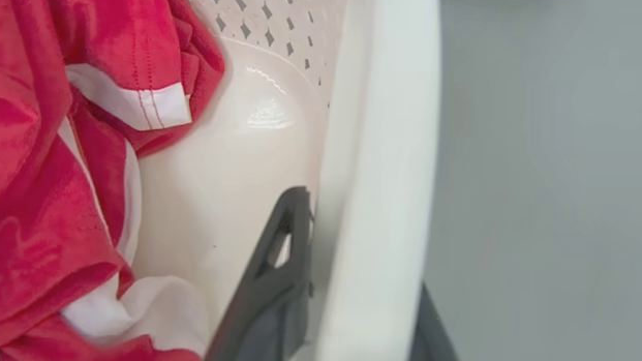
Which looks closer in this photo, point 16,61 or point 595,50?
point 16,61

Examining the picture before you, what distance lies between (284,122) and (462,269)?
9.7 cm

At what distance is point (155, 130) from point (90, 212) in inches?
1.69

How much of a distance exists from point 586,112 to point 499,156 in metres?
0.04

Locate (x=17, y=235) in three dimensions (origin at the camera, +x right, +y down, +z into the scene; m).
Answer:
(-0.102, 0.018, 0.171)

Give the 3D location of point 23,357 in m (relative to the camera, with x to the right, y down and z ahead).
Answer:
(-0.095, 0.057, 0.165)

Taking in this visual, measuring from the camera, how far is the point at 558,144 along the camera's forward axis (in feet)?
0.72

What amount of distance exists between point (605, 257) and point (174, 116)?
0.597 ft

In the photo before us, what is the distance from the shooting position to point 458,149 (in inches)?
8.94

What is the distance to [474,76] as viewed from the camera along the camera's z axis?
23.4 cm

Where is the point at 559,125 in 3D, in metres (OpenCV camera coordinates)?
(0.105, -0.024, 0.221)

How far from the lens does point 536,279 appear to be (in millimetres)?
211

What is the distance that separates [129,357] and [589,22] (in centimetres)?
23.8

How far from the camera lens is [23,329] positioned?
0.17m

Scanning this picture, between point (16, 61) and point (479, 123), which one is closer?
point (16, 61)

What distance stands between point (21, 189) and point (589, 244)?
216 millimetres

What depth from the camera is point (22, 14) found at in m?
0.17

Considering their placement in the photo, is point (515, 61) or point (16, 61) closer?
point (16, 61)

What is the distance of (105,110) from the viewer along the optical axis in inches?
7.90

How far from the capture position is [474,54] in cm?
23.7

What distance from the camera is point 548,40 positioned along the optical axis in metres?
0.23
